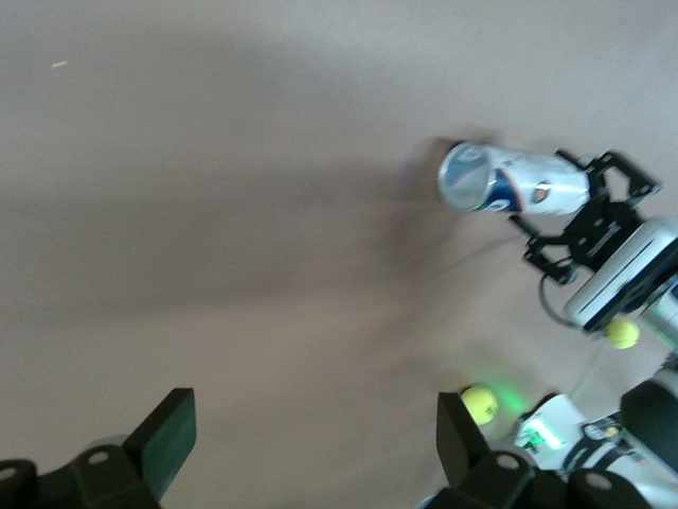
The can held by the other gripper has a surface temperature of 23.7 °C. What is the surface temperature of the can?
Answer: 23.7 °C
Is it the case that the can at pixel (x=515, y=183) is closer to the camera than pixel (x=210, y=69)?
Answer: no
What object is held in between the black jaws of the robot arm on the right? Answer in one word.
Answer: Can
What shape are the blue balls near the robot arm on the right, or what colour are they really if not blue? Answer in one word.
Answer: Yellow
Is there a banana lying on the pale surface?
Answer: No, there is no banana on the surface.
dist the can at pixel (x=515, y=183) to pixel (x=210, y=69)?
Answer: 0.336 m
